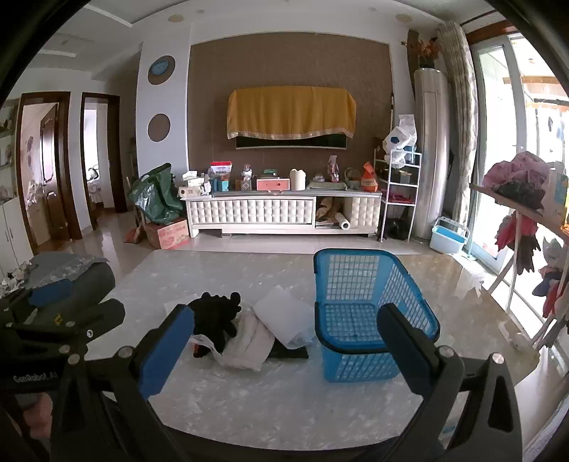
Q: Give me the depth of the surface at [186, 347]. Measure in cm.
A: 34 cm
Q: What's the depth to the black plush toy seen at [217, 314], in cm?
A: 37 cm
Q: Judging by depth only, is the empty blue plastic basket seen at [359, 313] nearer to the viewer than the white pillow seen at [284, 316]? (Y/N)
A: N
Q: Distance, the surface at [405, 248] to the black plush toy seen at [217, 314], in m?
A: 1.68 m
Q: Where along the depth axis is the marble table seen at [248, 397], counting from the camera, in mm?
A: 260 mm
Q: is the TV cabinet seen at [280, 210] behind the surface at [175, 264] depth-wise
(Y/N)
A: Y
